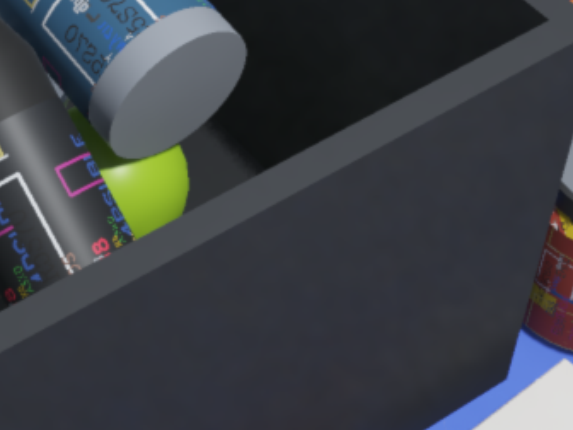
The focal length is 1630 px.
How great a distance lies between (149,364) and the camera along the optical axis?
55.6cm

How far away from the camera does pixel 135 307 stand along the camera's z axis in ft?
1.73

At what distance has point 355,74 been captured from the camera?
0.73m

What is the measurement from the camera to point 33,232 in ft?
2.08

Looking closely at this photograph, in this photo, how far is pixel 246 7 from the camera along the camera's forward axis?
78.7 centimetres

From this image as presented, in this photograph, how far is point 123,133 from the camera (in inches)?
26.13

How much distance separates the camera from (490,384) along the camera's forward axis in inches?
30.02
